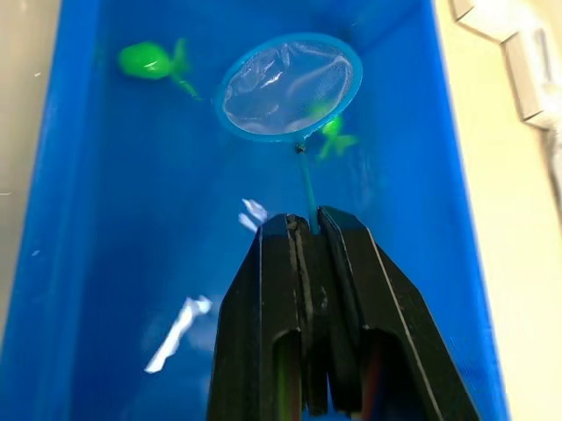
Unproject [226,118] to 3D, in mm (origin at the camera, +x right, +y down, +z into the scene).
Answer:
(-29, -46, 178)

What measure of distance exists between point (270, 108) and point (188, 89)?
0.048 metres

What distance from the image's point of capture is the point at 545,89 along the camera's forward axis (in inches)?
18.78

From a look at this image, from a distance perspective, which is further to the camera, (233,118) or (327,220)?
(233,118)

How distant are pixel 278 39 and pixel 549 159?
1.475ft

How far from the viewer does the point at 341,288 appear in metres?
0.064

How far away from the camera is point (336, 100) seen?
0.567 feet

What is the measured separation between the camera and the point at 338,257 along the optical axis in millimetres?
69

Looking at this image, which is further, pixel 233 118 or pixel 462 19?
pixel 462 19

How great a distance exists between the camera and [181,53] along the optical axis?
191 millimetres

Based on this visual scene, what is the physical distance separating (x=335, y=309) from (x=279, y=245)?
0.017m

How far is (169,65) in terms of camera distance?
0.592 feet

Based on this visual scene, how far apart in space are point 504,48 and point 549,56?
0.095m

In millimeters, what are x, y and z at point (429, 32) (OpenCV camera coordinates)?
(96, -115, 224)

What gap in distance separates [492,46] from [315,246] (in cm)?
52.6

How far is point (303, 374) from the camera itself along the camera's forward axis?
0.192 feet

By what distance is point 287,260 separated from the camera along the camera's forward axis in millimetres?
66

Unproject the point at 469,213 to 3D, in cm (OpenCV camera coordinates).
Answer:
(10.4, 0.3, 19.1)

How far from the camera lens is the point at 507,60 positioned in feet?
1.551

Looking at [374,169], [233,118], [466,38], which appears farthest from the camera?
[466,38]

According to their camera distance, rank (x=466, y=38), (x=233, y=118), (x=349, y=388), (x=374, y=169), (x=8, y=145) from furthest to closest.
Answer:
(x=466, y=38) → (x=374, y=169) → (x=233, y=118) → (x=8, y=145) → (x=349, y=388)

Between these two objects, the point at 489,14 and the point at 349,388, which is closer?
the point at 349,388

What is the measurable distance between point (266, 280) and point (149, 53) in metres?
0.155
